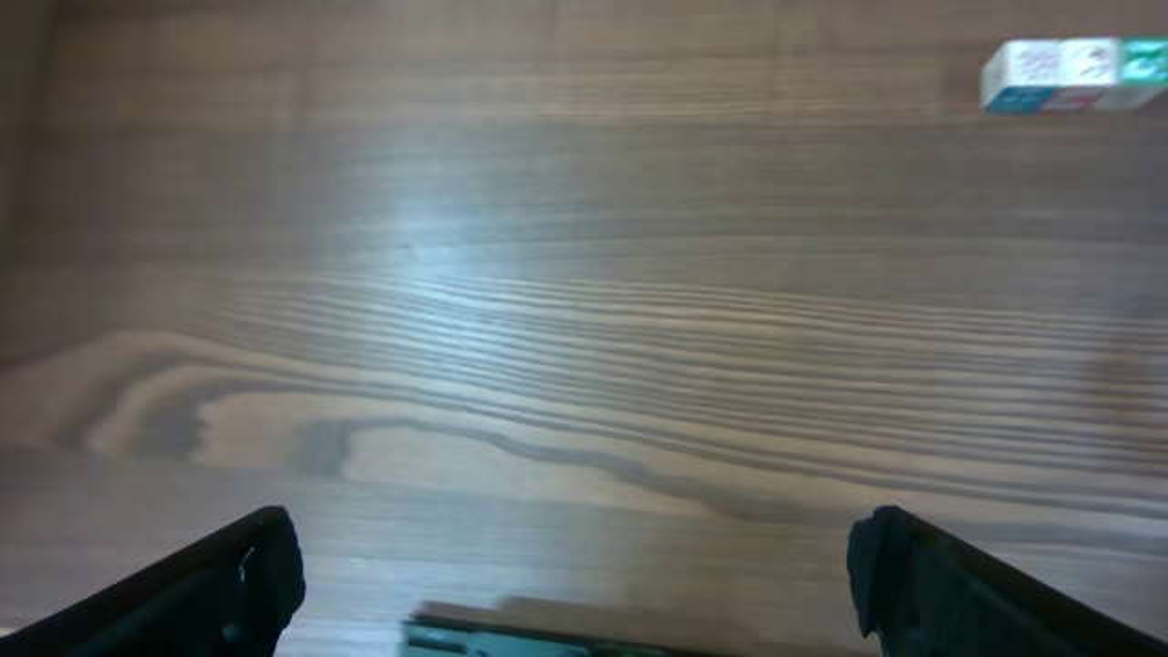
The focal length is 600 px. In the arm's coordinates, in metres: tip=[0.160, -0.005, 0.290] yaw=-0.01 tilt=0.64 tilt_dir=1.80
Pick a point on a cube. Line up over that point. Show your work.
Cube: at (1019, 73)
Going straight down, the gripper lands at: (662, 453)
Gap right in the image ≈ 0.221 m
Gap up in the image ≈ 0.233 m
Image right, in the arm's axes = (cos(yaw), sin(yaw)) = (cos(-0.01), sin(-0.01)) = (1.000, -0.010)
Image up, in the arm's axes = (-sin(yaw), cos(yaw)) = (0.010, 1.000)
Move = gap right × image right + gap up × image up = 0.221 × (1.000, -0.010) + 0.233 × (0.010, 1.000) = (0.223, 0.231) m
Target = tip + move = (0.160, -0.005) + (0.223, 0.231) = (0.383, 0.226) m
Length of the move = √(0.223² + 0.231²) = 0.321 m
Lined up to begin with (within 0.02 m)? 0.321 ≥ 0.02, so no
